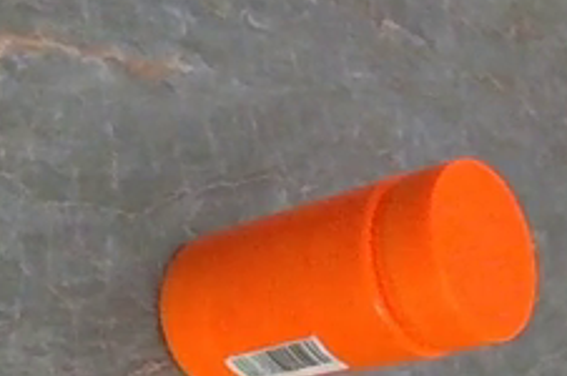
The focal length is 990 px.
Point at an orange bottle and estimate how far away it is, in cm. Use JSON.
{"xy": [344, 282], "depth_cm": 26.5}
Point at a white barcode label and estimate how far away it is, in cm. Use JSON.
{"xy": [282, 362], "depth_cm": 29.2}
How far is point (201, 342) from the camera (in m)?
0.304
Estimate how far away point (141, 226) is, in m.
0.322
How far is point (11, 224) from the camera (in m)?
0.286
